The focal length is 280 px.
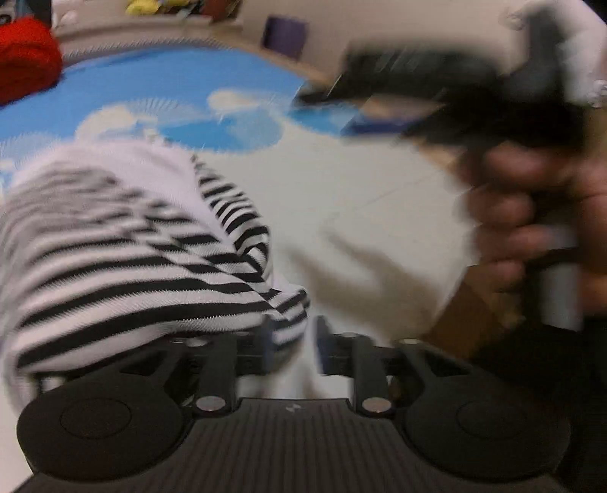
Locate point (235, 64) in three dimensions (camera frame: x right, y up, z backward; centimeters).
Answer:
(-21.3, 65.3, -79.5)

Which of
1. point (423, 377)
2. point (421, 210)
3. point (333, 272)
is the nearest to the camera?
point (423, 377)

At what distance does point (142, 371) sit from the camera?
7.1cm

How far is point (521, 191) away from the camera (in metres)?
0.114

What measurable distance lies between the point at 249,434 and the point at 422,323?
0.285m

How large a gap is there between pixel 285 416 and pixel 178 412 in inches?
0.94

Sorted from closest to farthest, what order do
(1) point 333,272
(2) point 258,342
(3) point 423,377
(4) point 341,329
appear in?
1. (3) point 423,377
2. (2) point 258,342
3. (4) point 341,329
4. (1) point 333,272

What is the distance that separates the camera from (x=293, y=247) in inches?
11.92

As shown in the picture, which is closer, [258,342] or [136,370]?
[136,370]

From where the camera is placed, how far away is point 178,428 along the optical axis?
0.047m

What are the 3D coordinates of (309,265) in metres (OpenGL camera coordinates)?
(0.012, -0.011, -0.293)

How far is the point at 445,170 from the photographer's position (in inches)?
25.59

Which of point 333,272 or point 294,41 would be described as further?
point 294,41

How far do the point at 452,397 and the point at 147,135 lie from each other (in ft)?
1.580

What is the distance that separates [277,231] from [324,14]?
136.4 cm

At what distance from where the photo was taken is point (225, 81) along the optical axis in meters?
0.642

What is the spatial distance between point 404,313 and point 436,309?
0.055m

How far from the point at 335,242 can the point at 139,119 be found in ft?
1.342

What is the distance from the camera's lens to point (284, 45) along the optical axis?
3.641ft

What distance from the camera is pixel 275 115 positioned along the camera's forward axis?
545mm

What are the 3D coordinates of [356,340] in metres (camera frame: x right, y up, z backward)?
(0.022, -0.032, -0.099)

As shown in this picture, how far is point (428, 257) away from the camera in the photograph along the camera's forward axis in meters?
0.370
